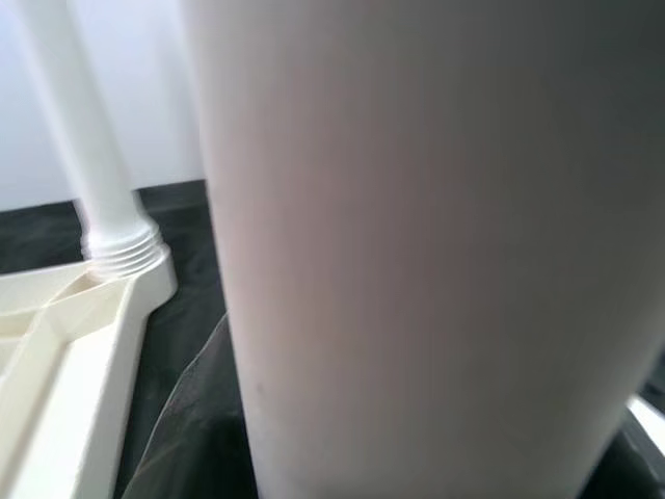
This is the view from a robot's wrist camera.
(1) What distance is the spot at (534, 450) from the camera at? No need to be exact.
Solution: 6 centimeters from the camera.
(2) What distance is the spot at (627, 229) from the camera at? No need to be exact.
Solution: 5 centimeters from the camera.
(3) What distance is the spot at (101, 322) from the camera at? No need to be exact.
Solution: 29 centimeters from the camera.
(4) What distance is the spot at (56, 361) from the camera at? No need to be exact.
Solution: 26 centimeters from the camera.
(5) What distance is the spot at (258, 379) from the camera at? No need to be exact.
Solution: 6 centimeters from the camera.
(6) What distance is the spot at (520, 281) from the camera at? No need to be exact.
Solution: 5 centimeters from the camera.
